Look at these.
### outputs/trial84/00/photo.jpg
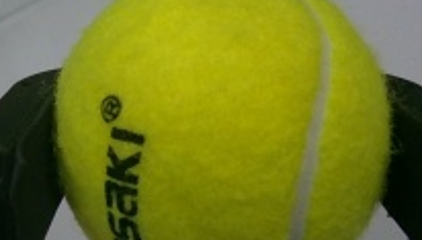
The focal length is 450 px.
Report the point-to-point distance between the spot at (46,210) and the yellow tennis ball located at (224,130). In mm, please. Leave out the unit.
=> 38
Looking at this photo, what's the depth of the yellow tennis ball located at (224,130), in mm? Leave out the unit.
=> 65
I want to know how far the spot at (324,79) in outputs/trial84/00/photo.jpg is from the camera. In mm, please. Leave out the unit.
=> 68
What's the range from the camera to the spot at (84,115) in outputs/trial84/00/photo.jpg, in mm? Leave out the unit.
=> 73
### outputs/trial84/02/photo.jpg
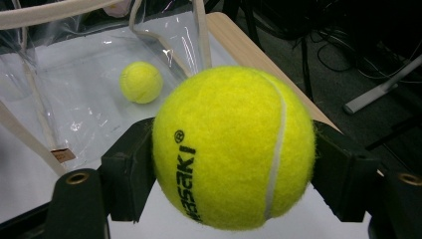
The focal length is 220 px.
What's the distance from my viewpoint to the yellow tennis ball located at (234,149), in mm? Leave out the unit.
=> 64
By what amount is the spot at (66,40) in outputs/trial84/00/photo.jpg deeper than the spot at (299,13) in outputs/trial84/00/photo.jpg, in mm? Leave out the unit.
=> 188
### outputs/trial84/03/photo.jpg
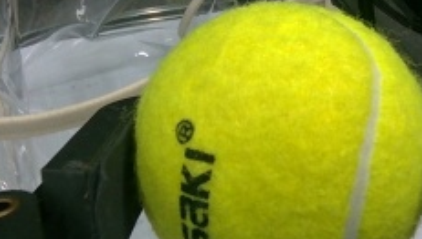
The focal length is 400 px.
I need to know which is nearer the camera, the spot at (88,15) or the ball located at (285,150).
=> ball located at (285,150)
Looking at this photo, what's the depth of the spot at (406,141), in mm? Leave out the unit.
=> 66
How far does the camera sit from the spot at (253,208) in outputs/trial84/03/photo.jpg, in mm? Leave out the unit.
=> 67
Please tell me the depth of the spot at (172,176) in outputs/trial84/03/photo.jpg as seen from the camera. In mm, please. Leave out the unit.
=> 74
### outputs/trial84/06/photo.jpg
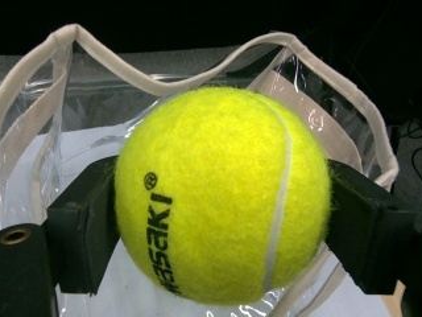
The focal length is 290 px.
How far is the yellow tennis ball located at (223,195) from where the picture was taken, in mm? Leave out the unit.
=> 65
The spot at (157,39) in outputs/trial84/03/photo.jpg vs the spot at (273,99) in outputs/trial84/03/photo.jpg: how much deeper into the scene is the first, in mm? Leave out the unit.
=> 386
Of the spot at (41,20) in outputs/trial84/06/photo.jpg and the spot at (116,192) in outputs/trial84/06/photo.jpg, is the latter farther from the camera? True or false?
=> false
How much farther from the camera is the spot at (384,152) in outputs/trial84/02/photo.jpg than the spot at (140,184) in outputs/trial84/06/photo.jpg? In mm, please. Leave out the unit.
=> 1083
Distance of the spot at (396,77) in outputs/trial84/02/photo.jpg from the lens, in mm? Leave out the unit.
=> 1293
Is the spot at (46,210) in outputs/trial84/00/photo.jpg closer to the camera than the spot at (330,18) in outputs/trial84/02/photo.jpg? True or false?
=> true
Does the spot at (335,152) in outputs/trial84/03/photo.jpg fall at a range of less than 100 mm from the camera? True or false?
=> true
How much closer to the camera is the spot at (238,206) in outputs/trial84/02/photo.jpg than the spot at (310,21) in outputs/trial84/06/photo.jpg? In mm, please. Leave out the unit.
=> 1257
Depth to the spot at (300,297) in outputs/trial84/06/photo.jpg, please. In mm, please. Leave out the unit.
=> 311
